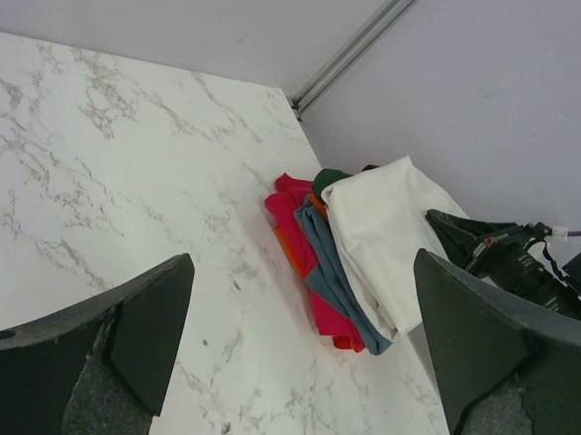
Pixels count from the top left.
**So which is further, pixel (312,172) or pixel (120,84)?
1: pixel (312,172) 2: pixel (120,84)**
1

**between pixel (467,420) and pixel (490,132) which is further from camera
1: pixel (490,132) 2: pixel (467,420)**
1

**Give the depth of pixel (396,356) relative to the camera.
1: 58 centimeters 2: 41 centimeters**
1

**depth of pixel (212,28)
1: 25 centimeters 2: 55 centimeters**
2

**how far pixel (467,420) from pixel (396,356)
1: 105 centimeters 2: 212 centimeters 3: 52 centimeters**
3

**Give the depth of pixel (217,33) relative to the camera.
1: 24 centimeters 2: 36 centimeters 3: 56 centimeters**
3

**Distance from pixel (217,33) to pixel (312,172)?
1: 8 centimeters 2: 49 centimeters 3: 14 centimeters 4: 26 centimeters**
4

